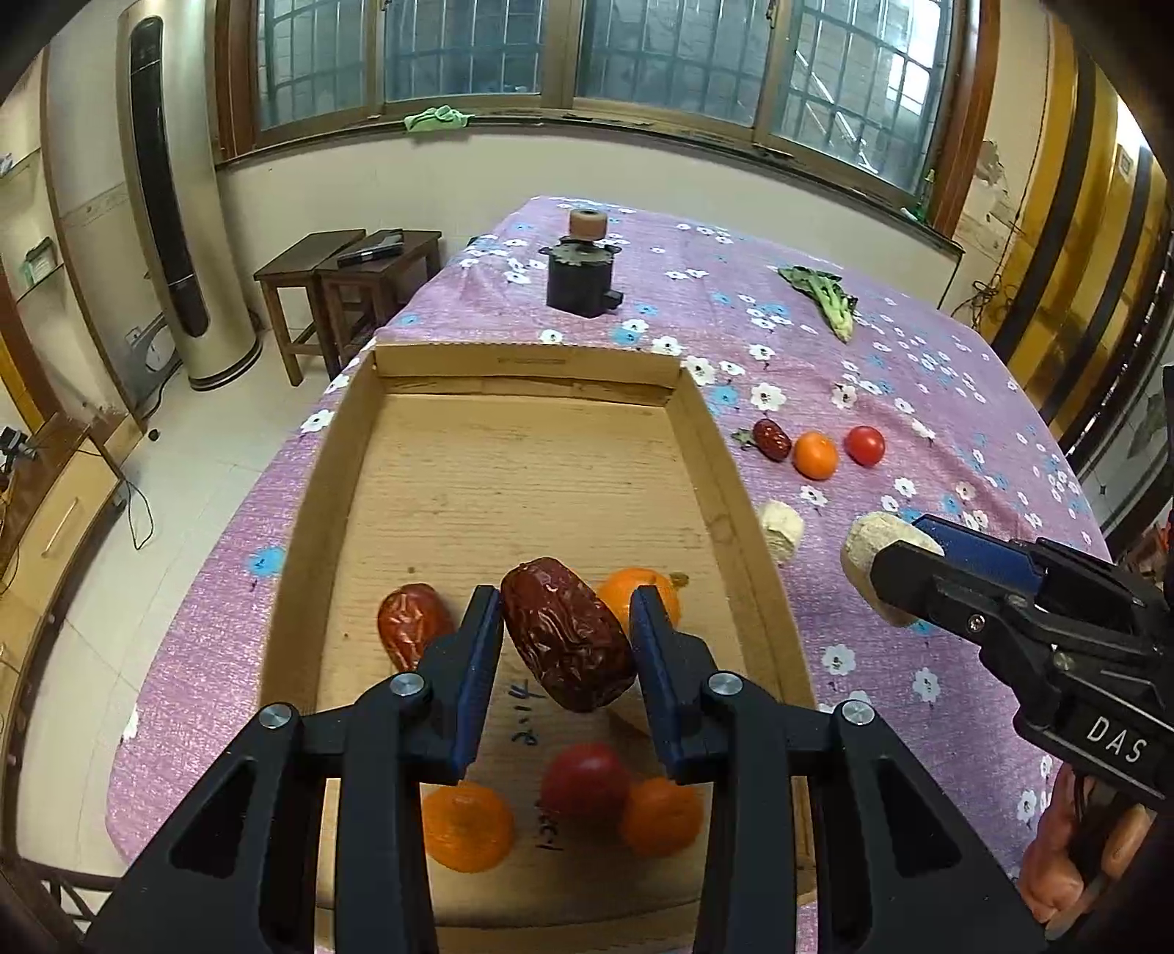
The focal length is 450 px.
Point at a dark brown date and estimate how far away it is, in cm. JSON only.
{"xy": [569, 637], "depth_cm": 10.4}
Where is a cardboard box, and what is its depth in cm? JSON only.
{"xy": [467, 461], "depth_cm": 25.0}
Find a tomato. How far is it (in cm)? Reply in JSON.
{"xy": [585, 783], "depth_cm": 12.8}
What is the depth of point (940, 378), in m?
0.42
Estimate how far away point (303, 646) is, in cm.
15.4
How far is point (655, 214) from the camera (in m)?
0.64
